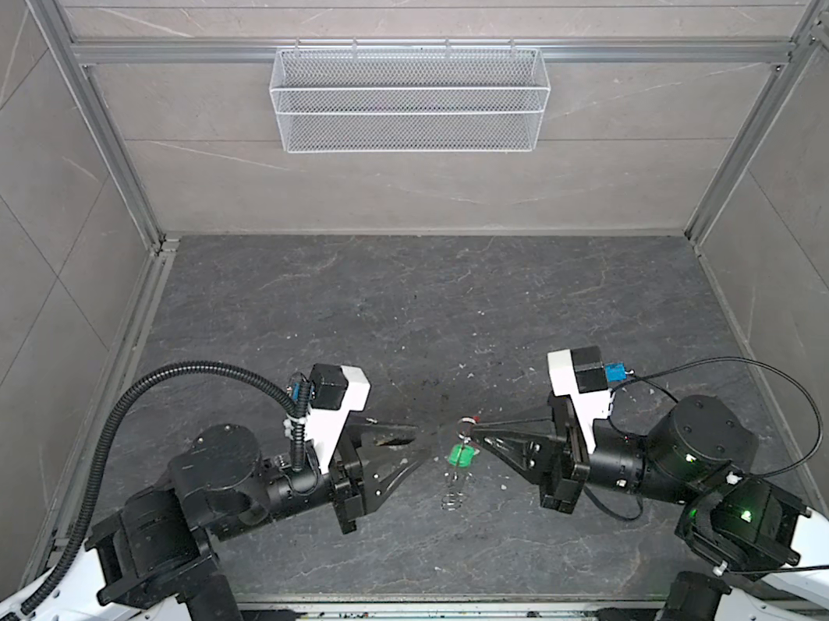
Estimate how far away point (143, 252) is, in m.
1.254
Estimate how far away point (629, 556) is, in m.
0.821
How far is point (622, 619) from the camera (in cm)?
76.3
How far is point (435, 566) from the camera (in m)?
0.812
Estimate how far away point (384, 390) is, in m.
0.985
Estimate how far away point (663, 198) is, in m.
1.193
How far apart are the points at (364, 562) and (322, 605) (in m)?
0.078
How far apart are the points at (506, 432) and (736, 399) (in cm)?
66.3
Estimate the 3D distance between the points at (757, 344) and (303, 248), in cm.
92.1
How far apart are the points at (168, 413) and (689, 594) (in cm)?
80.8
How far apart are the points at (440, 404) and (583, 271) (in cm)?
43.2
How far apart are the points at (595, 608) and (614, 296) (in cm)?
57.0
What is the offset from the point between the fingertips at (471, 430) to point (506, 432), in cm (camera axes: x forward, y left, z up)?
-1.7, -3.1, 0.2
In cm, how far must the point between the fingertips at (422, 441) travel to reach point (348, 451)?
8.8
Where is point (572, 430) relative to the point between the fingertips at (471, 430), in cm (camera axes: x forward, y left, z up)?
-2.1, -9.2, 0.6
